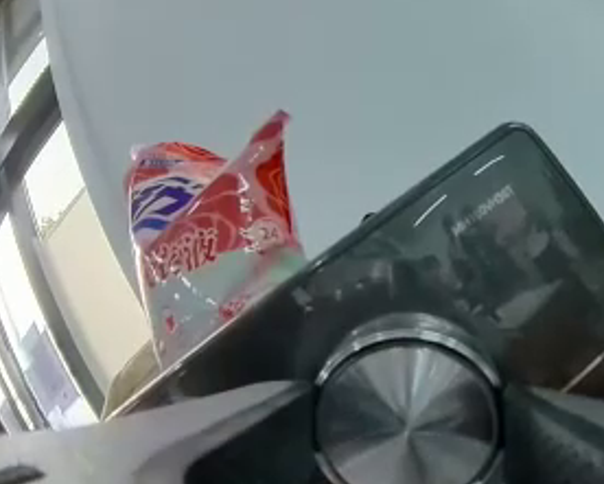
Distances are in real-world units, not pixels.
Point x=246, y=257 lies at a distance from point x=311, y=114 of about 776mm.
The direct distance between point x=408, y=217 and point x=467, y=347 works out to 55mm.
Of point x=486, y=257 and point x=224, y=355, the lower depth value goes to point x=486, y=257.
